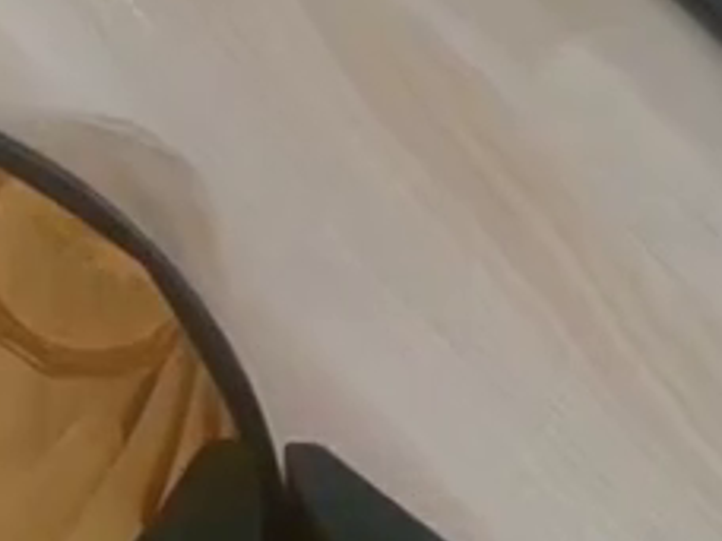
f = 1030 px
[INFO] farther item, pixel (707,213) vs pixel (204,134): pixel (707,213)
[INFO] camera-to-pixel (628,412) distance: 29.2 centimeters
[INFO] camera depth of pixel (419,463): 28.0 centimeters
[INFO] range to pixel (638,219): 34.5 centimeters
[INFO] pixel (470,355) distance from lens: 28.6 centimeters
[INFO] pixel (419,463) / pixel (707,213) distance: 13.4 centimeters
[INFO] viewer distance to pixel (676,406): 29.5 centimeters
